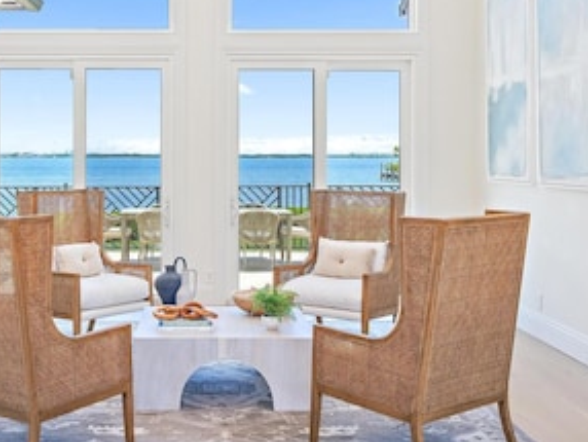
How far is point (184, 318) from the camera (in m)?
4.50
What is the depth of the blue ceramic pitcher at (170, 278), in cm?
481.2
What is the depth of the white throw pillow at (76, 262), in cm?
548.0
